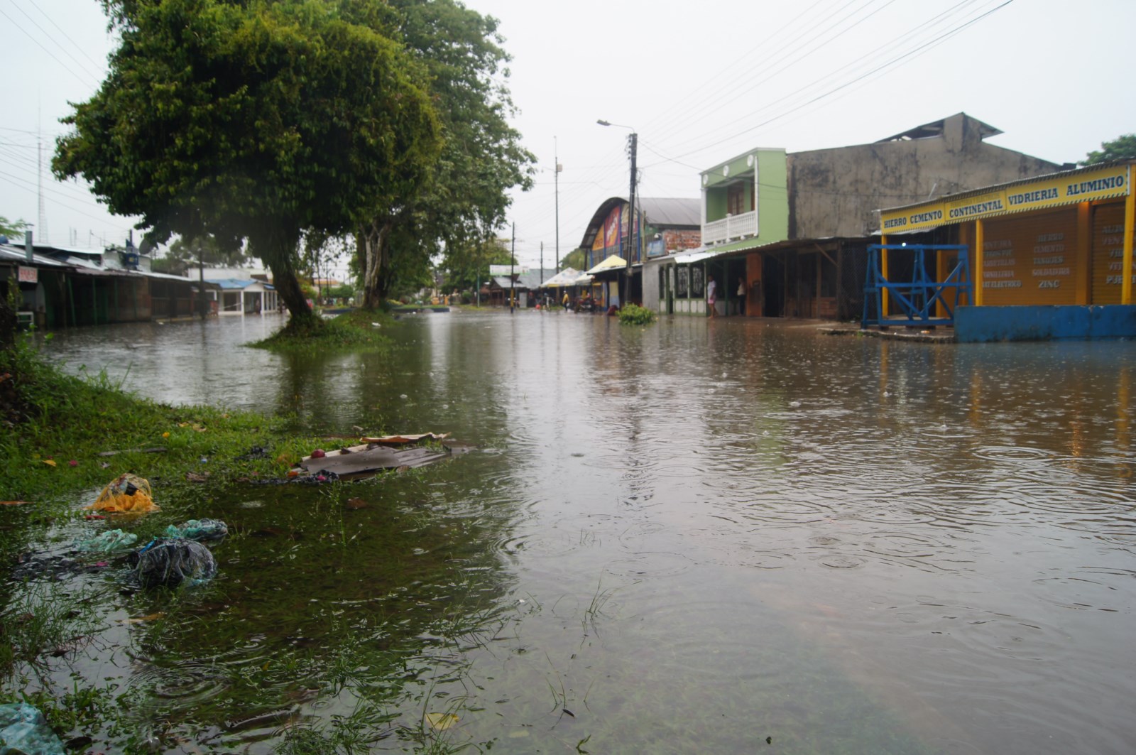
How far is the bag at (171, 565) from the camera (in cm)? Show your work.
Endpoints: (136, 568), (216, 564)
True span ~ 18.1 cm
Apparent span = sqrt((216 - 136)**2 + (568 - 564)**2) = 80 px
Focal length ~ 850 px
Distance from the camera = focal length * true span / apparent span = 850 * 18.1 / 80 = 192.3 cm
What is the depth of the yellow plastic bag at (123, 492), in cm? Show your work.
Endpoints: (90, 507), (159, 508)
True span ~ 21.2 cm
Apparent span = sqrt((159 - 90)**2 + (508 - 507)**2) = 69 px
Distance from the camera = focal length * true span / apparent span = 850 * 21.2 / 69 = 261.2 cm
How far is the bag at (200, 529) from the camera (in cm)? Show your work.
Endpoints: (164, 533), (227, 527)
True span ~ 16.8 cm
Apparent span = sqrt((227 - 164)**2 + (533 - 527)**2) = 63 px
Distance from the camera = focal length * true span / apparent span = 850 * 16.8 / 63 = 226.7 cm
